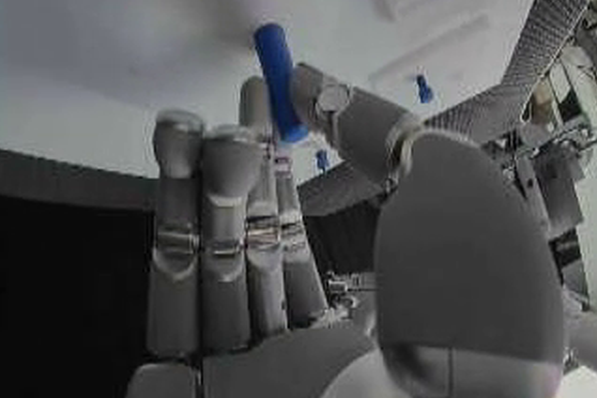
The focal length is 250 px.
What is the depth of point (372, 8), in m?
0.140
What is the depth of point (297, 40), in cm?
14.6
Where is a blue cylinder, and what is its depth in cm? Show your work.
Pixel: (271, 42)
Edges: (266, 25), (294, 140)
Size in the image = √((294 - 266)² + (140 - 25)²) = 118 px
Physical size ≈ 5.0 cm
Distance from the camera = focal length × physical size / size in the image = 250 × 5.0 / 118 = 10.6 cm
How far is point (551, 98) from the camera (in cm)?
112.1
